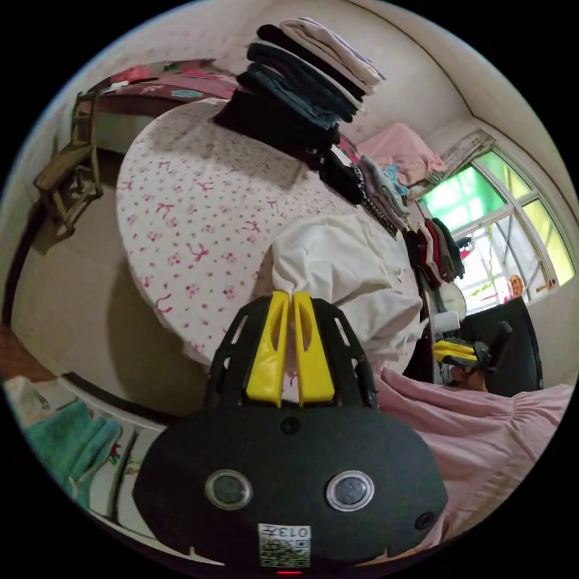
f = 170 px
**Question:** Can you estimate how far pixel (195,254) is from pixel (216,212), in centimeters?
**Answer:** Looks like 8.8 centimeters.

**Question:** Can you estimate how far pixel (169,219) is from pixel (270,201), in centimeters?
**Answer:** Looks like 20.4 centimeters.

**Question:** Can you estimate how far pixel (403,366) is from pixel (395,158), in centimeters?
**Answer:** Looks like 219.4 centimeters.

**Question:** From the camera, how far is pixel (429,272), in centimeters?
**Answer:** Somewhere near 80.2 centimeters.

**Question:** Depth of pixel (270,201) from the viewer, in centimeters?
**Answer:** Looks like 32.4 centimeters.

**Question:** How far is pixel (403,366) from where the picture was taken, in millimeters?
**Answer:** It's 457 millimeters away.

